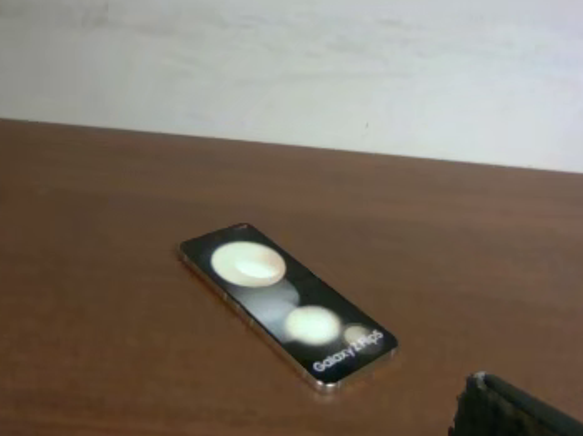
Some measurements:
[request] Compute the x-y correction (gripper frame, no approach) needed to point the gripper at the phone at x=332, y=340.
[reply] right: 2.9 in / down: 6.1 in
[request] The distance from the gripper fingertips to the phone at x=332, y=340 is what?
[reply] about 10.5 in
